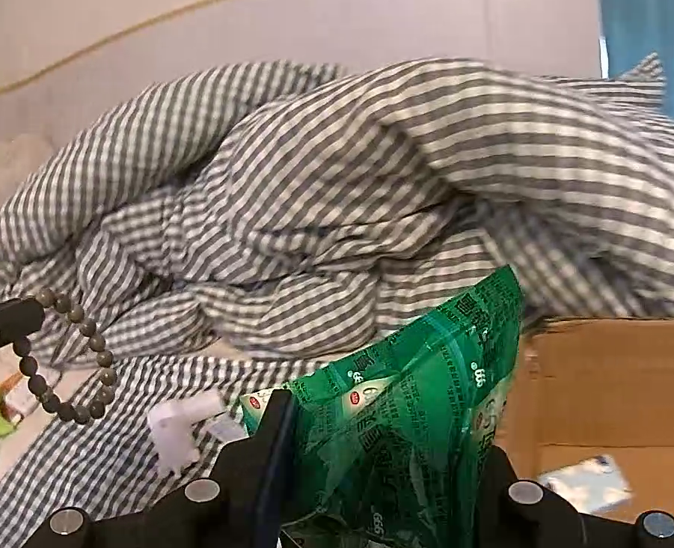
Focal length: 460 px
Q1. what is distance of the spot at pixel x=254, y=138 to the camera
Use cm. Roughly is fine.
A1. 52

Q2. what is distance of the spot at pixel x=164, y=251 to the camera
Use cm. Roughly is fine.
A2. 66

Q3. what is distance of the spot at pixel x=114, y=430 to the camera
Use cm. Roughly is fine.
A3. 56

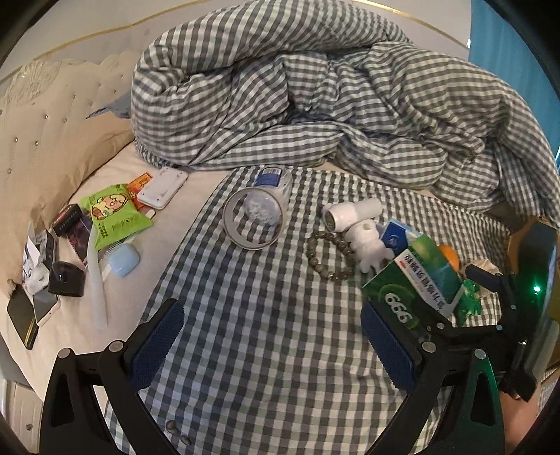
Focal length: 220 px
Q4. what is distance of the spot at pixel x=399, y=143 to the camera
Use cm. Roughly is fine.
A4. 36

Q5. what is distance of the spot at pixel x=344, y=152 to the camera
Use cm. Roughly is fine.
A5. 40

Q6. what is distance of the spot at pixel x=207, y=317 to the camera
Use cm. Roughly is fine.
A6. 23

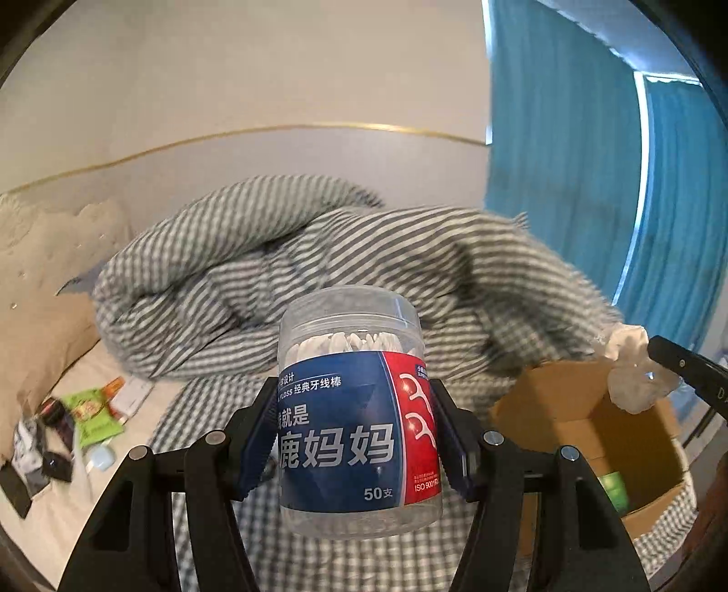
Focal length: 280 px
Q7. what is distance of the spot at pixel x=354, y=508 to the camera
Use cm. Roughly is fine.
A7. 7

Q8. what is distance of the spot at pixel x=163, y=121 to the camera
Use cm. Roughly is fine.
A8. 96

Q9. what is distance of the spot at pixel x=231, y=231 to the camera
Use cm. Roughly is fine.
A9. 44

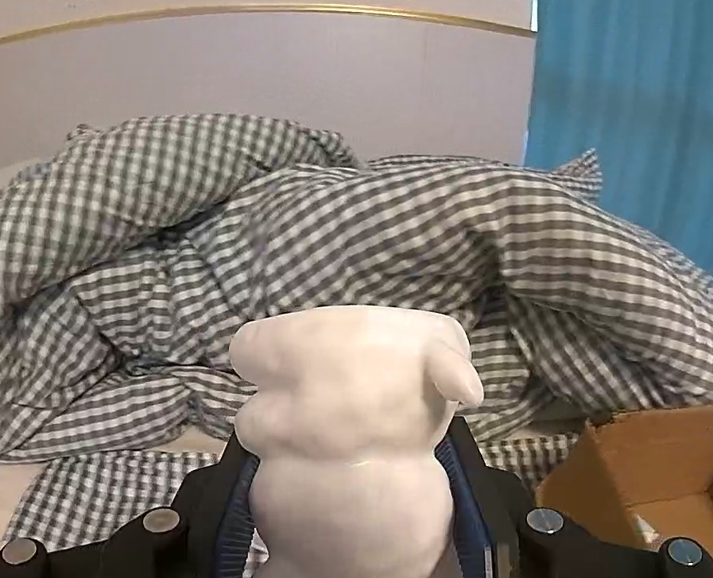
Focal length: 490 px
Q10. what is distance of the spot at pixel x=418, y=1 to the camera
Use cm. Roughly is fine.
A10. 118

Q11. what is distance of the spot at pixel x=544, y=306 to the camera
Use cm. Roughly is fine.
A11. 52

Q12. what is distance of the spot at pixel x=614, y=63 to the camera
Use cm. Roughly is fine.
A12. 135

